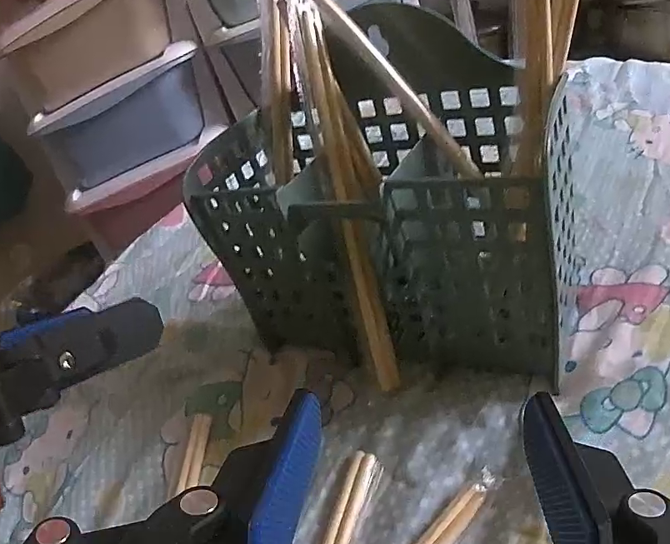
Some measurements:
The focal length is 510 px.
Is the point at (166,286) or the point at (604,303) the nearer one?
A. the point at (166,286)
B. the point at (604,303)
B
Could you estimate how far the point at (398,415) is from the camera?
A. 13.3 centimetres
B. 23.2 centimetres
B
please estimate depth for the point at (527,112)
A. 19.5 centimetres
B. 6.0 centimetres
C. 10.8 centimetres
A
